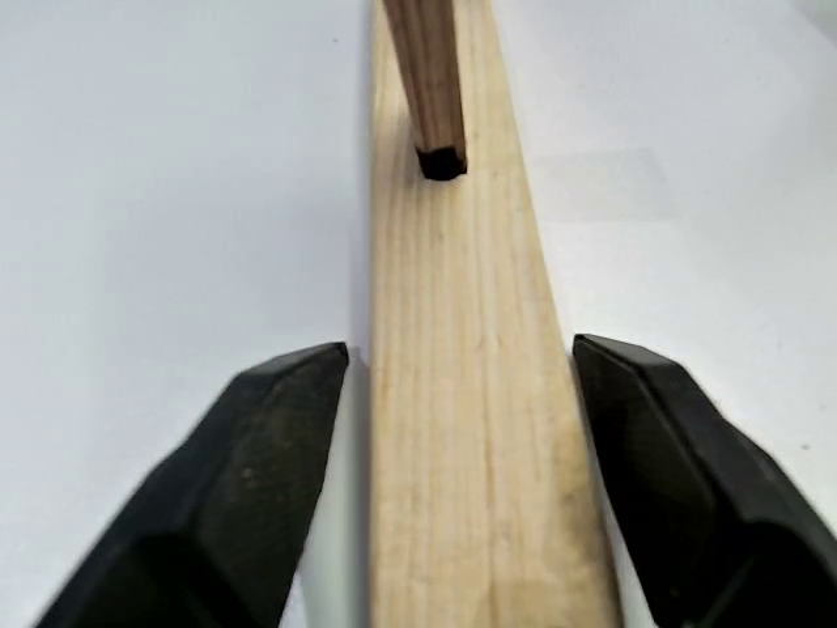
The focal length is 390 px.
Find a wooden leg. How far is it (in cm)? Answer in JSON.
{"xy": [423, 29], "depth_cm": 7.1}
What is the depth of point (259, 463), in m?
0.062
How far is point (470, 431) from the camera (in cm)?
7.9
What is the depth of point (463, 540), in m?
0.070
